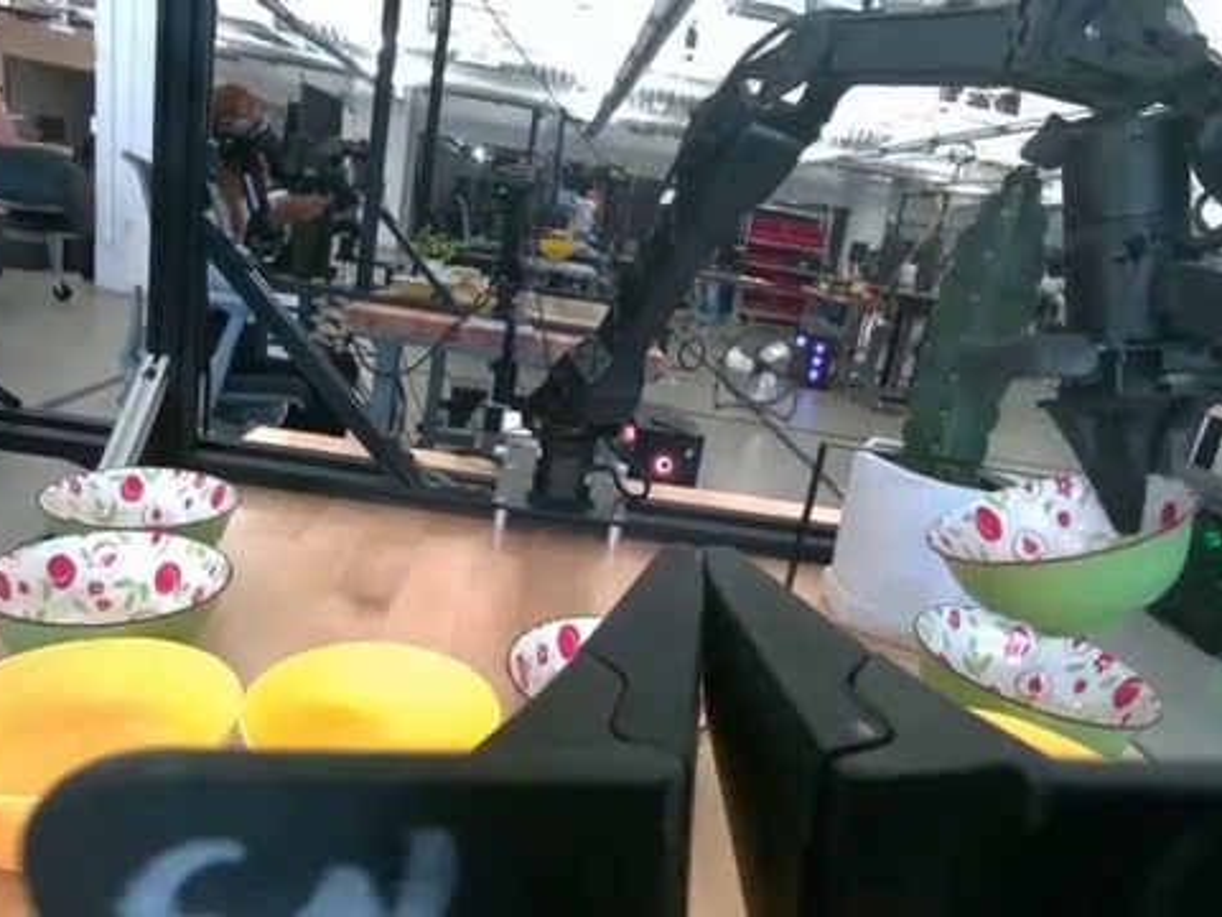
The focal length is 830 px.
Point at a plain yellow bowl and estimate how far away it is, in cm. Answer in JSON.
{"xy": [355, 696], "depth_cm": 45.7}
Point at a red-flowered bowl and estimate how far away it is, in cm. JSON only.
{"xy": [1047, 678], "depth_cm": 47.1}
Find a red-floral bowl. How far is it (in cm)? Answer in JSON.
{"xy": [108, 584], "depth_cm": 52.4}
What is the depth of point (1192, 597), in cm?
320.1
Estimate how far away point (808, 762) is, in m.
0.06
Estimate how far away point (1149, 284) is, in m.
0.40
